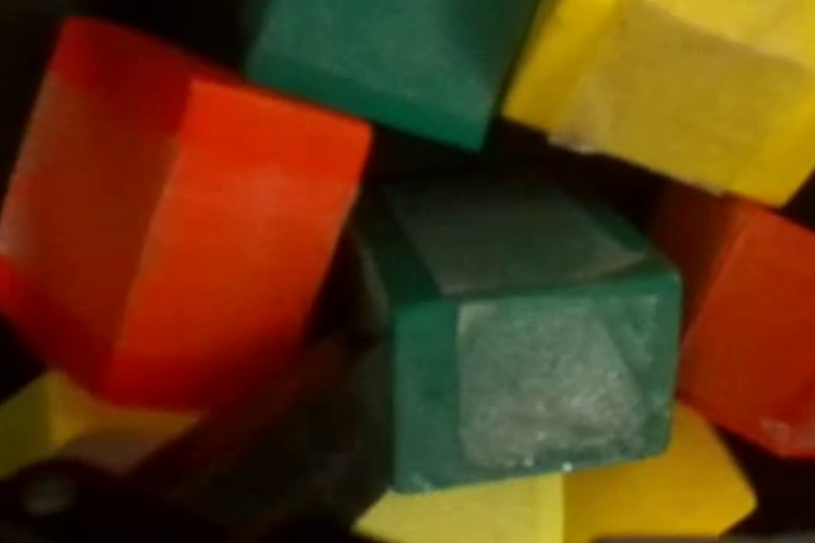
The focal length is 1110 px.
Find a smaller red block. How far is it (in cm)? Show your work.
Pixel: (800, 325)
Endpoints: (714, 424), (808, 228)
Size in the image = √((808 − 714)² + (424 − 228)²) = 217 px
Actual size ≈ 3.0 cm
Depth = focal length × actual size / size in the image = 1110 × 3.0 / 217 = 15.3 cm
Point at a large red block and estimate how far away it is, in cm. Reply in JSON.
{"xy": [180, 220], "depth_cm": 12.2}
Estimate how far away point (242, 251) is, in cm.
12.7
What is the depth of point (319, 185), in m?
0.128
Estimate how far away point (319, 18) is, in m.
0.124
